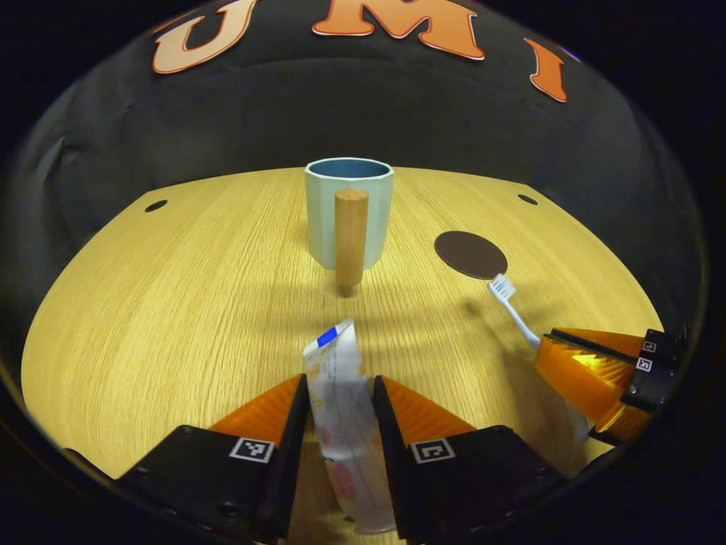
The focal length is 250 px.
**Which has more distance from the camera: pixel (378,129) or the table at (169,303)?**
Pixel (378,129)

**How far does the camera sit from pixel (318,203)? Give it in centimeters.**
About 20.6 centimeters

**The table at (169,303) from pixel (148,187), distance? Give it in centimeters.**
About 56.7 centimeters

